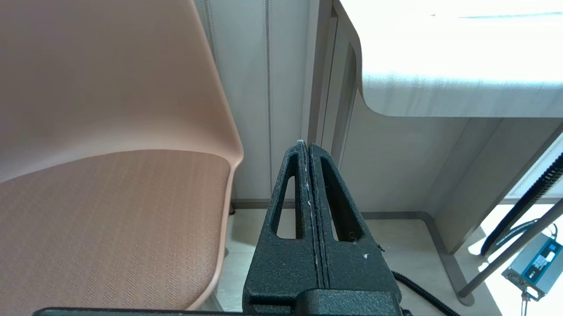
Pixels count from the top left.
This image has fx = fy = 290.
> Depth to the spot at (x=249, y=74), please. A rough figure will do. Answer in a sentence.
From where the picture was taken, the spot at (x=249, y=74) is about 740 millimeters away.
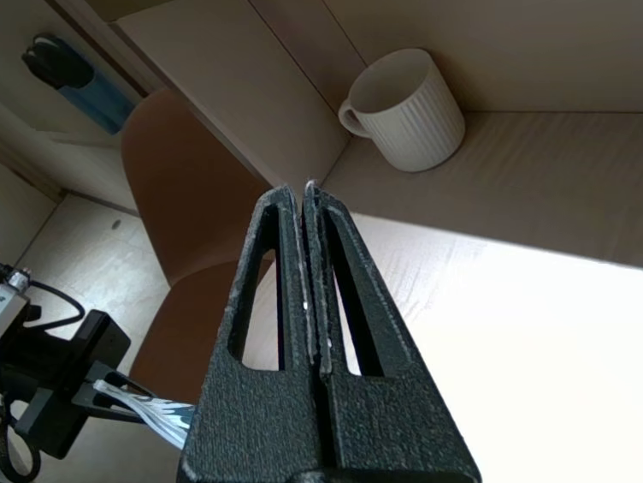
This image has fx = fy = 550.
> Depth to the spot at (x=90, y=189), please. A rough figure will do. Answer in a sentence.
From where the picture was taken, the spot at (x=90, y=189) is about 2388 millimeters away.
